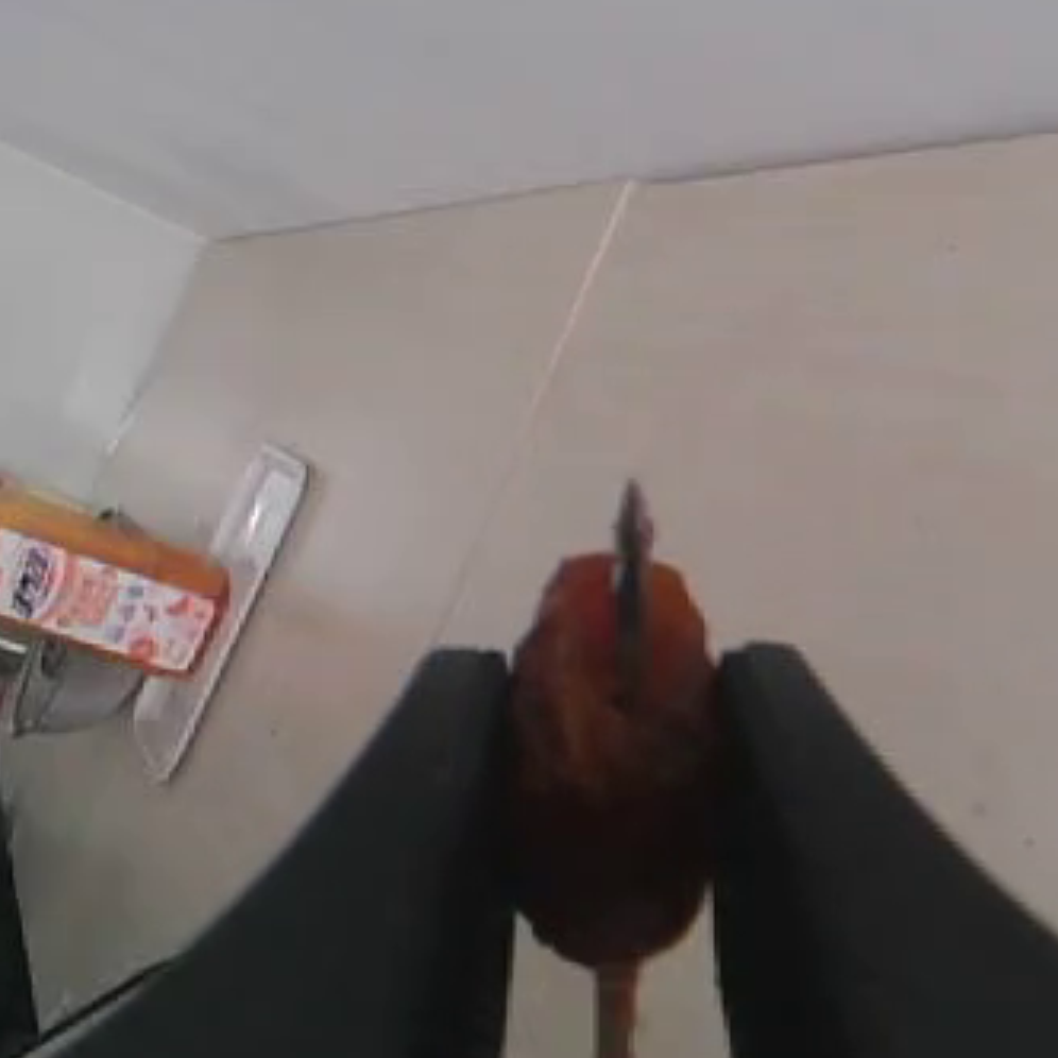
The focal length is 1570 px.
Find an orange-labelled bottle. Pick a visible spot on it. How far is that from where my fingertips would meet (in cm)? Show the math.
Where the fingertips would meet: at (617, 768), depth ≈ 12.0 cm
Orange-labelled bottle: at (23, 562), depth ≈ 119.1 cm
Ahead = object depth - fingertip depth = 119.1 - 12.0 = 107.1 cm
Right of the fingertips ≈ -43.4 cm
Down from the fingertips ≈ 14.4 cm
Straight-line distance = √(ahead² + right² + down²) = √(107.1² + (-43.4)² + 14.4²) = 116.5 cm
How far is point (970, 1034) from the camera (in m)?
0.069
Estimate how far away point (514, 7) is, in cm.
69.3
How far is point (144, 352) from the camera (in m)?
2.122
